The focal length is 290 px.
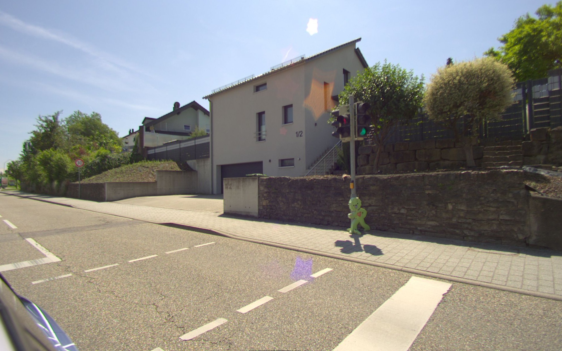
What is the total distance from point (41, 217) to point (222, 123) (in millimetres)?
11950

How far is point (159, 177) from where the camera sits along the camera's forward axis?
21595mm

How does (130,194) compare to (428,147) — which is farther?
(130,194)

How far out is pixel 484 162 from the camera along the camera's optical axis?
9.49m

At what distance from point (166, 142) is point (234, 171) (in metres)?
14.9

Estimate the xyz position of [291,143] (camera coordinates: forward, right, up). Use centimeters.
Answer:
(1679, 89, 173)

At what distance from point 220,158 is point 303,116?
7942 mm

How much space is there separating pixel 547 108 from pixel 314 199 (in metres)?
8.27

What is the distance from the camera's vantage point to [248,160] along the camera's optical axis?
19369 millimetres

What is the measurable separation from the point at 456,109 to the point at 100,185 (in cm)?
2071

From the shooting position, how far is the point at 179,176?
22.7 metres

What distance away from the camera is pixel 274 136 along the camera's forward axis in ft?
58.3

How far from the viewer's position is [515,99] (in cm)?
768

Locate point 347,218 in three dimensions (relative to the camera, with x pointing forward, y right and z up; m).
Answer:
(7.53, 1.81, -1.11)

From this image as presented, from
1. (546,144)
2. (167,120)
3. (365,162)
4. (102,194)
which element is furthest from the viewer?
(167,120)

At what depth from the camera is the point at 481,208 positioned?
18.7ft

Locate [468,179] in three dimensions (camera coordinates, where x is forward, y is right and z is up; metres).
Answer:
(5.86, 3.85, -0.10)

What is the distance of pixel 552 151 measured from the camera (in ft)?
27.8

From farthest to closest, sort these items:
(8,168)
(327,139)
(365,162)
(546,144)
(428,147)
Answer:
(8,168)
(327,139)
(365,162)
(428,147)
(546,144)

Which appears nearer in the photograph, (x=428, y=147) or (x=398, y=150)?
(x=428, y=147)

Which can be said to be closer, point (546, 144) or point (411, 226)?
point (411, 226)

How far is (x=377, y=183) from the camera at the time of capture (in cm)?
711

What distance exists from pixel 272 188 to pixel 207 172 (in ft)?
47.5
